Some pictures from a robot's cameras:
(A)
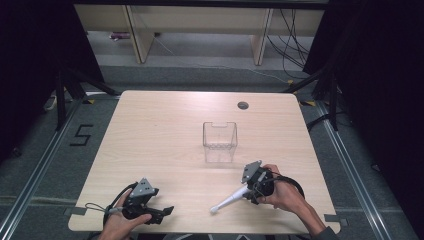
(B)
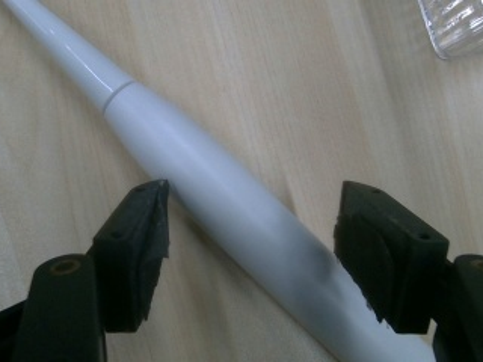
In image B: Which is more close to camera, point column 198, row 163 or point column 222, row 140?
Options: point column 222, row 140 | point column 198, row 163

point column 198, row 163

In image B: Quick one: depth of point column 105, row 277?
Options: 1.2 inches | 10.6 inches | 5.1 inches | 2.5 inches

2.5 inches

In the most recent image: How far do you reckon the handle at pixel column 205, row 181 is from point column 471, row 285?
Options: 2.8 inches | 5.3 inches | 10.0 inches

2.8 inches

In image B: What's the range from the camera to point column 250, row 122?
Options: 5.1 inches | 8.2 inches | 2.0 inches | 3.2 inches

5.1 inches

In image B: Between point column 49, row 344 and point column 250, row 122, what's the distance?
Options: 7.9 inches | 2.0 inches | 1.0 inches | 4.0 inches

4.0 inches

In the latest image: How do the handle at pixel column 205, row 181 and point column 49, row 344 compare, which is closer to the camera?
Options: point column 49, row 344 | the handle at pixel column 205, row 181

point column 49, row 344

